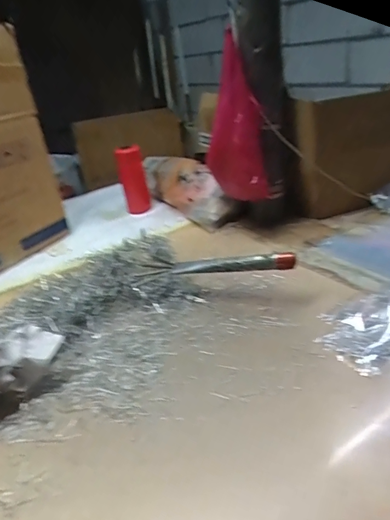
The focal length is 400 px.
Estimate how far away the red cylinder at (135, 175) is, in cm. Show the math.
Edges: (126, 146), (139, 214)
Physical size ~ 18.7 cm
Size in pixels = sqrt((139 - 126)**2 + (214 - 146)**2) = 69 px
Distance = focal length * physical size / size in pixels = 400 * 18.7 / 69 = 108.4 cm
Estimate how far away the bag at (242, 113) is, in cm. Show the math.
Edges: (226, 29), (244, 201)
Physical size ~ 35.7 cm
Size in pixels = sqrt((244 - 226)**2 + (201 - 29)**2) = 173 px
Distance = focal length * physical size / size in pixels = 400 * 35.7 / 173 = 82.5 cm
